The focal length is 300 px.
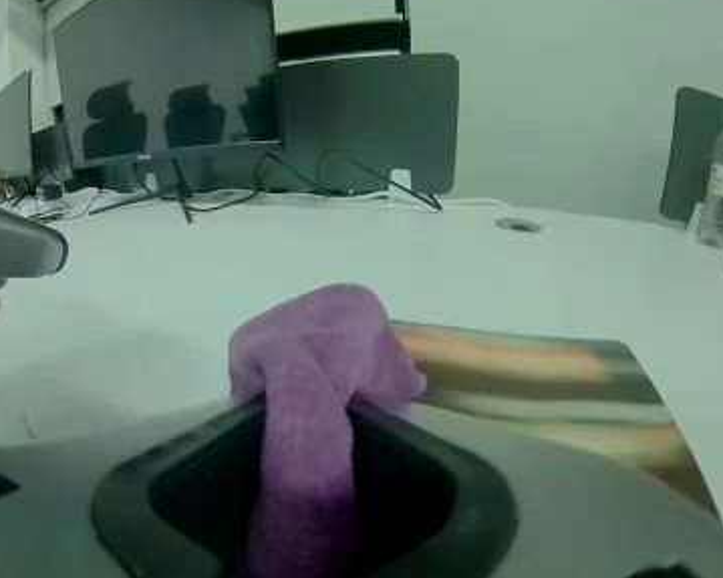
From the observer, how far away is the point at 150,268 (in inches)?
11.40

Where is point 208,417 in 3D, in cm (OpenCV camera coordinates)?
(-4.3, 3.9, 8.0)

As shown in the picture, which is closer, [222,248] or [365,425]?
[365,425]

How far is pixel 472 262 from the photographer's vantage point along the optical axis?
316mm

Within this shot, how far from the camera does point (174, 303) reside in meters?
0.236

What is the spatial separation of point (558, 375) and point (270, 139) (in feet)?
1.398

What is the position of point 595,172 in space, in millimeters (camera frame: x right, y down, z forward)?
(598, -267, 652)

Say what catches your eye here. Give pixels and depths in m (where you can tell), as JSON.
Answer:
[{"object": "bottle", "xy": [721, 184]}, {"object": "cloth", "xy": [305, 401], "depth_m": 0.088}]

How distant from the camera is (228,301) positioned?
0.243 meters

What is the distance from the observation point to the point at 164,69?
0.352 meters

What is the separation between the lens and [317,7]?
0.589 metres

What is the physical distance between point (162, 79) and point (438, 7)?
2.144ft

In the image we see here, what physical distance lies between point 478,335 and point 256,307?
16.6 centimetres

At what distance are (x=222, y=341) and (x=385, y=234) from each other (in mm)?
252

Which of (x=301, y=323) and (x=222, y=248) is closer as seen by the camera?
(x=301, y=323)

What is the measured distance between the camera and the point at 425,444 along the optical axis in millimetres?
75

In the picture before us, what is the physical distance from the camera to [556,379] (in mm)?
164

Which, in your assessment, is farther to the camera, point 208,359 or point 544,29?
point 544,29
